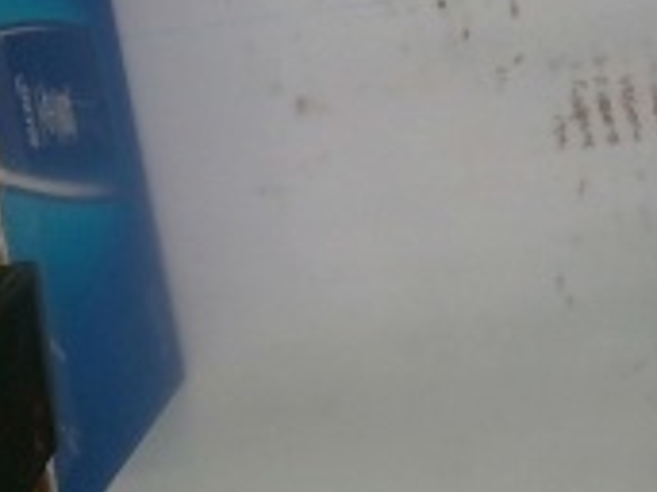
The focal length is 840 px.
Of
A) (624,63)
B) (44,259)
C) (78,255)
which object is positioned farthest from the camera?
(624,63)

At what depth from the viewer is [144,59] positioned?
375 mm

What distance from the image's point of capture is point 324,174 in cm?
38.1

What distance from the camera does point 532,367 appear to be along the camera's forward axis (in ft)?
1.291

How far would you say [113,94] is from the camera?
0.348 meters

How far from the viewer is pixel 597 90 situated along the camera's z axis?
37.2 cm

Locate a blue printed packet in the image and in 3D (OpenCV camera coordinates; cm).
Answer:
(48, 109), at (-8.8, -4.3, 26.5)

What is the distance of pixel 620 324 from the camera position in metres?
0.389

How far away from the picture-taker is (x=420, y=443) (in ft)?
1.316

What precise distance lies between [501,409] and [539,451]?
0.094 feet

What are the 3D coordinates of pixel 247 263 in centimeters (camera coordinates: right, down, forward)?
(-3.7, 0.8, 38.9)

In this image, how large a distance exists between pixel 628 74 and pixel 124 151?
22.4cm

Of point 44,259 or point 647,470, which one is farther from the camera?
point 647,470

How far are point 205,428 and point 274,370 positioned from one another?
4.5 cm

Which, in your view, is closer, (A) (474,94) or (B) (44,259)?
(B) (44,259)

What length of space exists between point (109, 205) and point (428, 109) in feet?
0.484

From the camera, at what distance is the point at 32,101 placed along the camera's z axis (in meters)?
0.253

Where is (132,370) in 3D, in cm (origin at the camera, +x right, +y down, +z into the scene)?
(-7.4, 4.7, 31.7)
